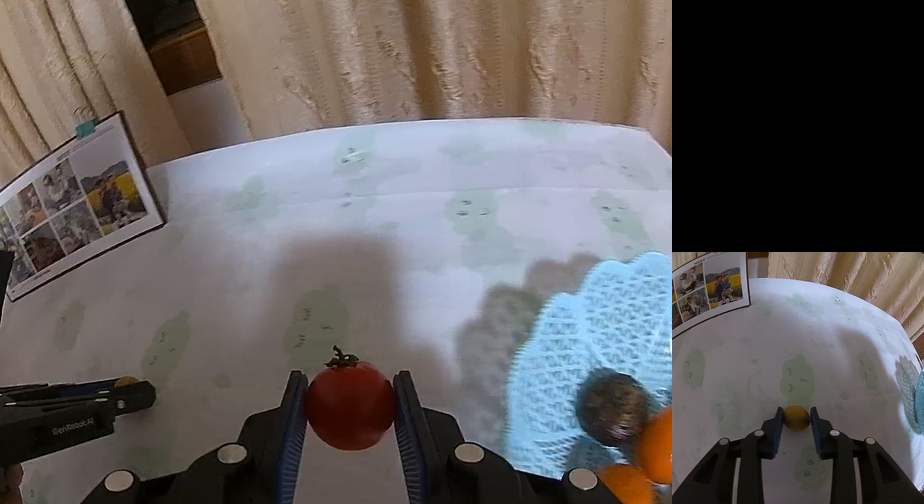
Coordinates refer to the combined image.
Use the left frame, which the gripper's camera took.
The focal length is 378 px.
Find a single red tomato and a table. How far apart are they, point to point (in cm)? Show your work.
Single red tomato: at (350, 407), depth ~ 10.8 cm
Table: at (413, 181), depth ~ 33.7 cm
Offset across the image ~ 14.8 cm
Depth offset = 33.7 - 10.8 = 22.9 cm
Total distance = sqrt(offset across the image**2 + depth offset**2) = sqrt(14.8**2 + 22.9**2) = 27.3 cm
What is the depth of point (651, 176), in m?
0.283
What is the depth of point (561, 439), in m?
0.157
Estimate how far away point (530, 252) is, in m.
0.255
